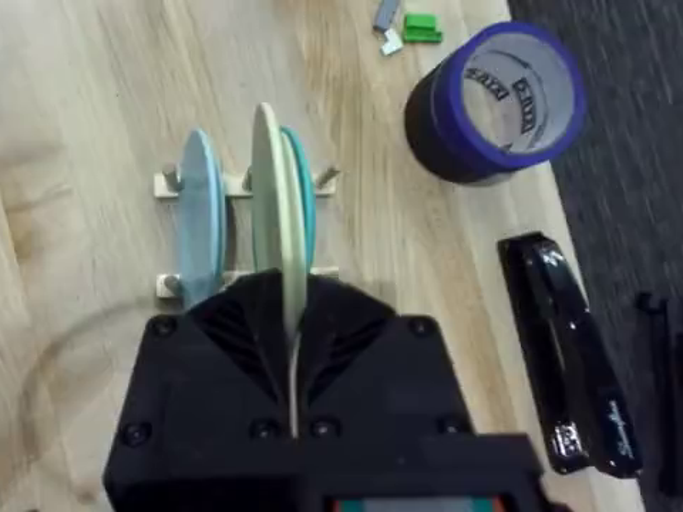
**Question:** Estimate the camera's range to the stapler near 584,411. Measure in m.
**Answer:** 0.361 meters

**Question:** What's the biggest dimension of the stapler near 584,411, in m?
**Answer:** 0.170 meters

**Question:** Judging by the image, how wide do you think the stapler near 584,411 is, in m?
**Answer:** 0.059 meters

